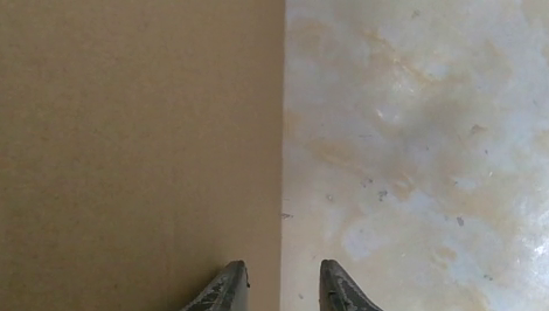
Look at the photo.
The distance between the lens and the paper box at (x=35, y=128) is 82 mm.
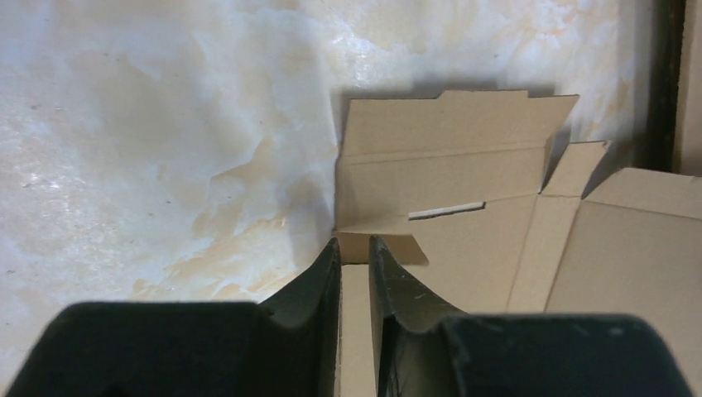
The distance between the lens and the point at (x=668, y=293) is 226 mm.
